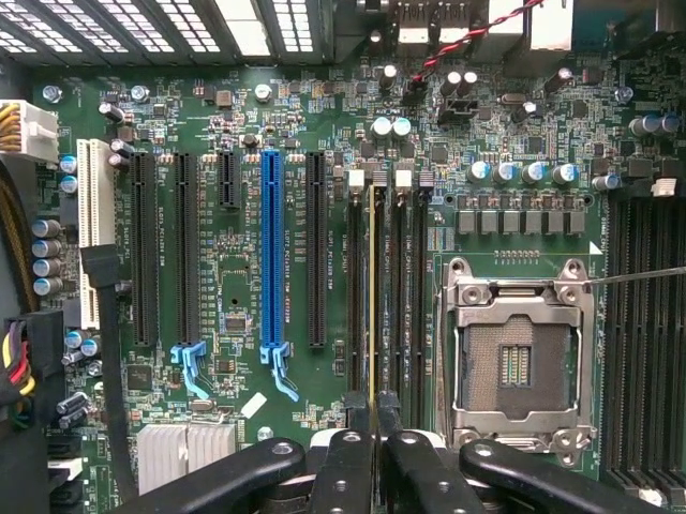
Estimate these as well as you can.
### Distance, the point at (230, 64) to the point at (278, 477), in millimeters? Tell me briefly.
The point at (230, 64) and the point at (278, 477) are 180mm apart.

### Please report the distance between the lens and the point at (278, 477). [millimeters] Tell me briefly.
The camera is separated from the point at (278, 477) by 90mm.

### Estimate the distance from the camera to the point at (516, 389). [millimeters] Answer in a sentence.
The distance between the camera and the point at (516, 389) comes out to 202mm.

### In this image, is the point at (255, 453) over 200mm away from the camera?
no

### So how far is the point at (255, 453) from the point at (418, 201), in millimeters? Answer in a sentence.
The point at (255, 453) and the point at (418, 201) sit about 136mm from each other.

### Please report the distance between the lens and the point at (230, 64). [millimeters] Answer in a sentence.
The range from the camera to the point at (230, 64) is 198mm.

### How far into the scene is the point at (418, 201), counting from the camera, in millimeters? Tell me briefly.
The camera is separated from the point at (418, 201) by 197mm.

